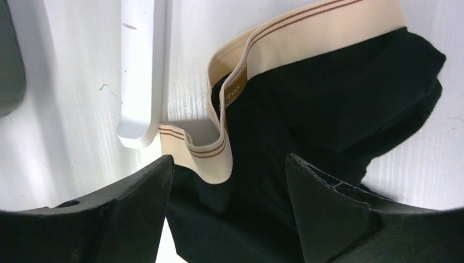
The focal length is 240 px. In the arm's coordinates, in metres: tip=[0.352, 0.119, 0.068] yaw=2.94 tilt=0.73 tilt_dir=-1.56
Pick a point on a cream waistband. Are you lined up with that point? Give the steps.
Cream waistband: pixel (334, 24)
Spot straight below the gripper: (228, 158)
Error right in the picture ~ 0.068 m
Error up in the picture ~ 0.091 m
Picture right, in the arm's axes = (cos(yaw), sin(yaw)) = (cos(2.94), sin(2.94)) = (-0.980, 0.200)
Picture up, in the arm's axes = (-sin(yaw), cos(yaw)) = (-0.200, -0.980)
Move = error right * picture right + error up * picture up = 0.068 * (-0.980, 0.200) + 0.091 * (-0.200, -0.980) = (-0.085, -0.076) m
New position = tip + move = (0.352, 0.119) + (-0.085, -0.076) = (0.267, 0.043) m
Length of the move = sqrt((-0.085)**2 + (-0.076)**2) = 0.114 m
Lined up (within 0.02 m)? 0.114 >= 0.02, so no
